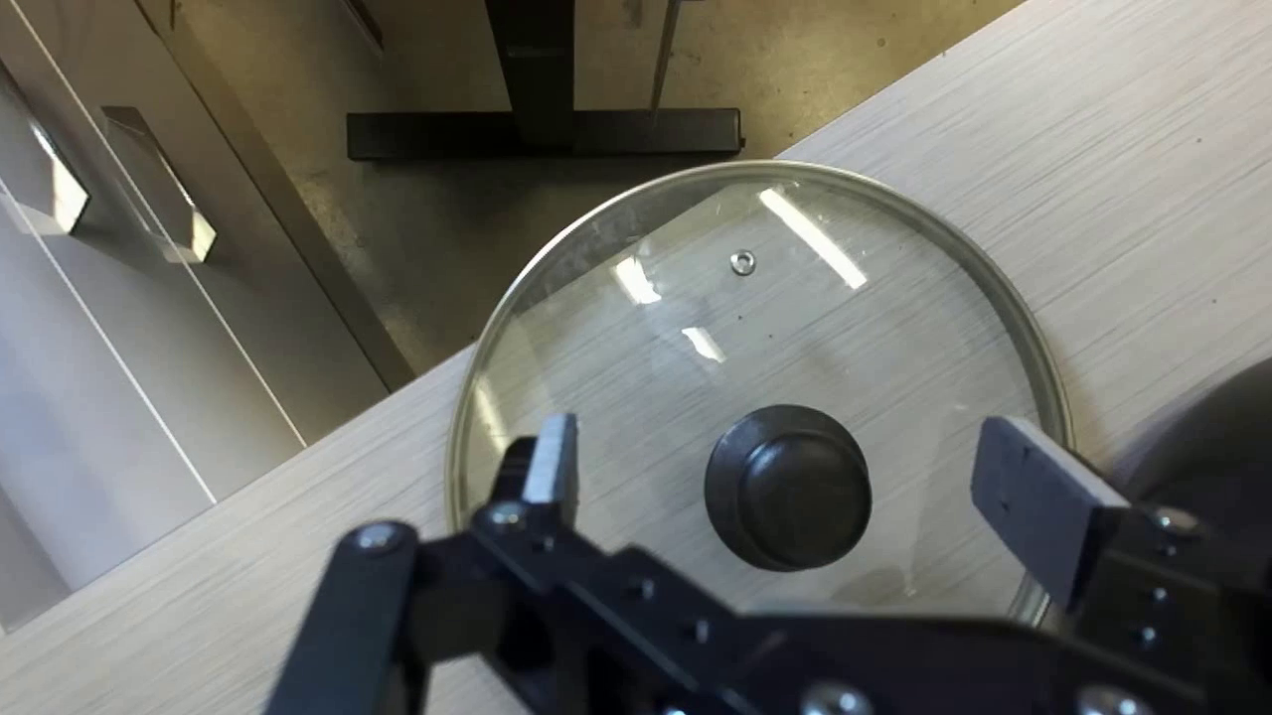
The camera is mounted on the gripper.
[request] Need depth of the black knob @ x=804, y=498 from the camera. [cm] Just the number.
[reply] 23.3
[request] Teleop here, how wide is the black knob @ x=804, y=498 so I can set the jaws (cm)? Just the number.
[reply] 5.8
